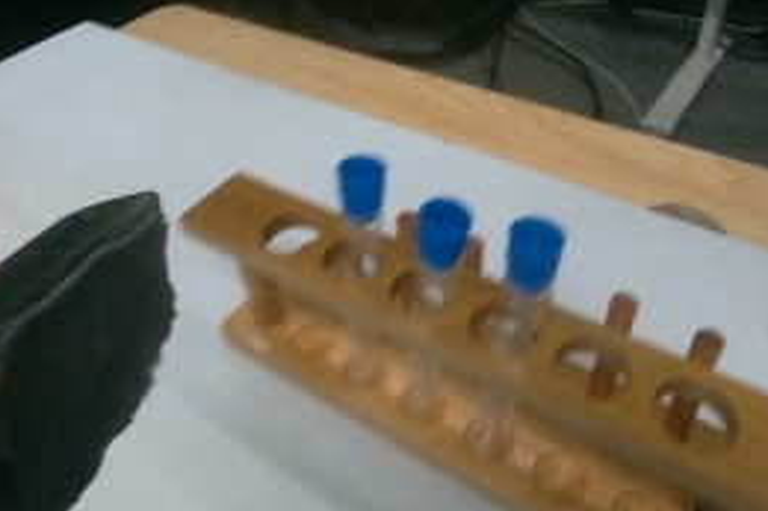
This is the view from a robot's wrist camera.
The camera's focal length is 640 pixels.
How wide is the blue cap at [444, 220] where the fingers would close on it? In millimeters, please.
15 mm

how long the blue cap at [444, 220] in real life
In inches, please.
0.8 in

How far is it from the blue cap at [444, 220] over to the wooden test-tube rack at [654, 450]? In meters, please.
0.086 m

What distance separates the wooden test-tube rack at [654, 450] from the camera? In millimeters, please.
176 mm

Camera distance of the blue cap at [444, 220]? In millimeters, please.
190 mm

